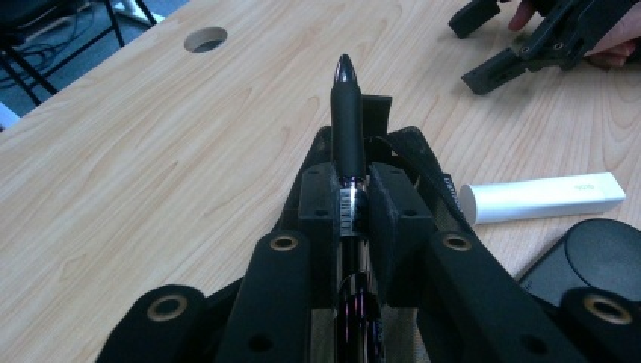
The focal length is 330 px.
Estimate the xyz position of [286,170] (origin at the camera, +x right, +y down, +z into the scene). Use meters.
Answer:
(-0.026, -0.009, 0.252)

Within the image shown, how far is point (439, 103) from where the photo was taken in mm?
273

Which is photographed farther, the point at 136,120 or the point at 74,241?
the point at 136,120

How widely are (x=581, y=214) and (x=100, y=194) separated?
0.343m

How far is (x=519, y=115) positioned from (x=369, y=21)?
0.183m

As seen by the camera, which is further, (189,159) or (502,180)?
(189,159)

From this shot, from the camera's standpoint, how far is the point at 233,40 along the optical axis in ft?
1.183

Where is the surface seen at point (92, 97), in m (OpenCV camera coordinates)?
(-0.232, -0.086, 0.332)

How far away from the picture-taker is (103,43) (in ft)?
4.907

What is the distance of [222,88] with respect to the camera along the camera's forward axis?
31.6cm

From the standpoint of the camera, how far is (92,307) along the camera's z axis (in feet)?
0.683

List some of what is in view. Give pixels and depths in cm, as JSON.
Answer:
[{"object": "black pen", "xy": [348, 114], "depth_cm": 13.9}, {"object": "white stick", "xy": [540, 198], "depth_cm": 19.5}]

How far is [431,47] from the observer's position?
31.5cm

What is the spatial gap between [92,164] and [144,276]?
0.417 feet

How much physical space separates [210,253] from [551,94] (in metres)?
0.291

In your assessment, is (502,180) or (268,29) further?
(268,29)

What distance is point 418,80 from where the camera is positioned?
11.46 inches

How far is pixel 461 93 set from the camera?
0.277 meters
